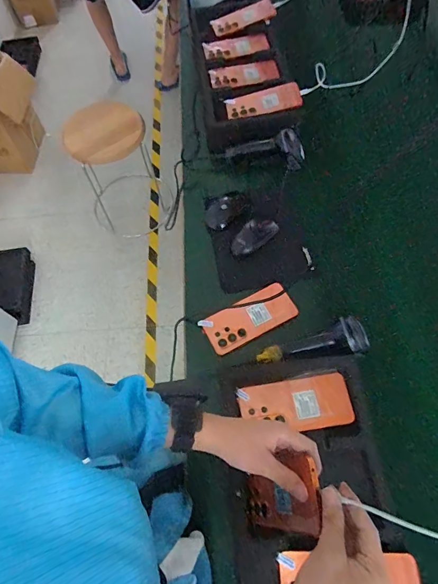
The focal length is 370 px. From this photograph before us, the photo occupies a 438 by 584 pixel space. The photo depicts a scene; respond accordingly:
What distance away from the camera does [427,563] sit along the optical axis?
1.482ft

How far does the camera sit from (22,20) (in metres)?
2.109

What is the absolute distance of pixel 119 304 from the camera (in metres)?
1.443

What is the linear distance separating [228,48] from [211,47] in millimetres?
46

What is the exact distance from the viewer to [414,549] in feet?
1.512

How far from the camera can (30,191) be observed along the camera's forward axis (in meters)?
1.666

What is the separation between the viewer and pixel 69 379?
0.380 metres

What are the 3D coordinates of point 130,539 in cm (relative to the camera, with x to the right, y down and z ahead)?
(-6.9, 19.3, 28.5)

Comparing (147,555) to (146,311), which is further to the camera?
(146,311)

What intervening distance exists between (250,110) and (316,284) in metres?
0.435

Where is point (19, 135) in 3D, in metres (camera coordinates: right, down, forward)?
(-0.815, -0.640, 1.496)

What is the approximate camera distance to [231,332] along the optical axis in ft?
2.176

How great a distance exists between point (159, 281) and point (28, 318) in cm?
52.6

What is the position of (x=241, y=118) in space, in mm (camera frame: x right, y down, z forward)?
(51, -394, 832)

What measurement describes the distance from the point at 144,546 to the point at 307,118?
78.9 centimetres

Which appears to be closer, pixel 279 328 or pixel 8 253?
pixel 279 328

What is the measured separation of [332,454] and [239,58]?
936 millimetres

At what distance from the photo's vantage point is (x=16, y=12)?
2073 mm

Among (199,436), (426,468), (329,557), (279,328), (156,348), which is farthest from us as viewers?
(156,348)

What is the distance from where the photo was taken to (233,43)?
0.967 meters

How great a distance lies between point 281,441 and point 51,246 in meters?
1.444

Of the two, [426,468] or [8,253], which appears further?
[8,253]

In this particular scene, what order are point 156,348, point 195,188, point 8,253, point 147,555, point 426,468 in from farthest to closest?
1. point 8,253
2. point 156,348
3. point 195,188
4. point 426,468
5. point 147,555
